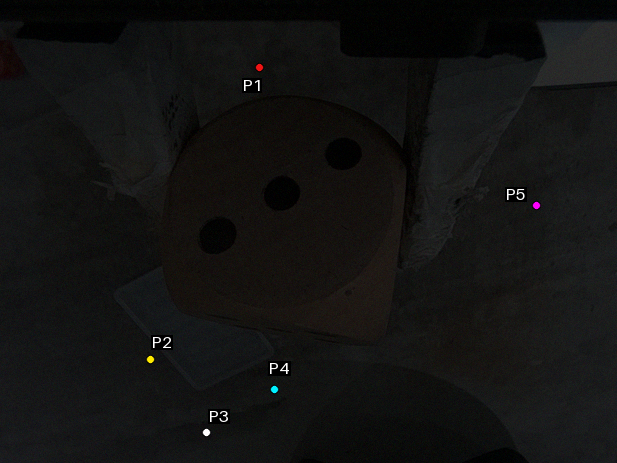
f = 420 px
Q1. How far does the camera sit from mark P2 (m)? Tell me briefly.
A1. Roughly 0.821 m.

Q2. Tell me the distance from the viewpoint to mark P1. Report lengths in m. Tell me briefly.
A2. The camera is 0.628 m from mark P1.

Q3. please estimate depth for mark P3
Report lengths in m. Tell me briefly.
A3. Maybe 0.905 m.

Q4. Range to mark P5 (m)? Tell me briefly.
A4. It's about 0.741 m away.

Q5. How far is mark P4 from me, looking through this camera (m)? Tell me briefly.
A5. 0.871 m or so.

